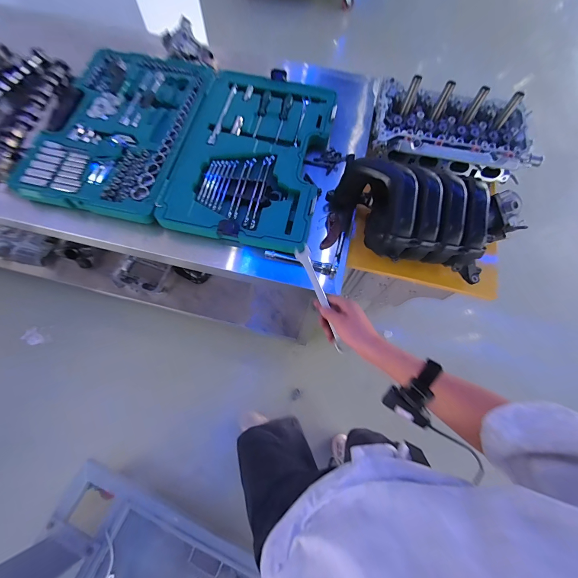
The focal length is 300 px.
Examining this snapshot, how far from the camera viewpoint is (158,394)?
1.76m

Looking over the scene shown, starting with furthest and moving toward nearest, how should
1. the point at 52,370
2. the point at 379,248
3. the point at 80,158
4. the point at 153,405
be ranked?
the point at 153,405
the point at 52,370
the point at 80,158
the point at 379,248

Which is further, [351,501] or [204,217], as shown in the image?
[204,217]

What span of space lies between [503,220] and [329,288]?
16.90 inches

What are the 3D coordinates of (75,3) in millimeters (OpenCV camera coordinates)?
(-884, -1185, 1225)

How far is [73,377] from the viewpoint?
1.55m

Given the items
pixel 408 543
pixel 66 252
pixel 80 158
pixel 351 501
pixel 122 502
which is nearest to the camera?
pixel 408 543

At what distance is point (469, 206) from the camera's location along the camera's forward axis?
642 millimetres

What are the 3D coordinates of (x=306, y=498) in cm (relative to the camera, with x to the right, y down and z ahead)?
(3.0, 34.5, 48.8)

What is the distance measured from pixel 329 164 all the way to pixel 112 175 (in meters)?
0.57

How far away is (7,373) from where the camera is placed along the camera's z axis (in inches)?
54.33

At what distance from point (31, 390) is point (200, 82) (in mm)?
1576

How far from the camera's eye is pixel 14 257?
136.1 centimetres

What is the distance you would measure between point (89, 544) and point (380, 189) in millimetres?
1428

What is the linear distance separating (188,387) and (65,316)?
771 mm

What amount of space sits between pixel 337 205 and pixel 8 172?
31.68 inches

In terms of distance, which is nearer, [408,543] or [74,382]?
[408,543]

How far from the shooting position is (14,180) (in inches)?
27.98

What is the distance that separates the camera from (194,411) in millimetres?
1768

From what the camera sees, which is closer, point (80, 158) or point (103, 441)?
point (80, 158)

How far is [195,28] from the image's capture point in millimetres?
1689

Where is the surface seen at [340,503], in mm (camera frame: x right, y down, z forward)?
(66, 274, 378)

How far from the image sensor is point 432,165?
0.82 metres
